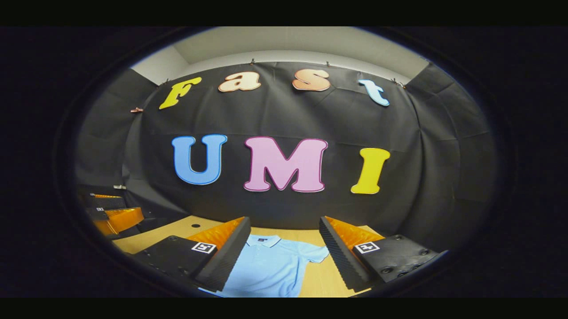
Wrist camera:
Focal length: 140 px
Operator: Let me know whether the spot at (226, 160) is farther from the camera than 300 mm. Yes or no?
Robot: yes
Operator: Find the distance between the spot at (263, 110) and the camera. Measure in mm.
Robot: Approximately 553 mm.
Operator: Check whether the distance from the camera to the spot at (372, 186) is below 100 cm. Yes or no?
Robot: yes
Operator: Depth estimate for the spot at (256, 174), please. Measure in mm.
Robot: 607 mm, roughly.
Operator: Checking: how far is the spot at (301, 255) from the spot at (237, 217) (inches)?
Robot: About 16.4 in apart.
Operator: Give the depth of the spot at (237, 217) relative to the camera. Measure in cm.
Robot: 67.5 cm from the camera.
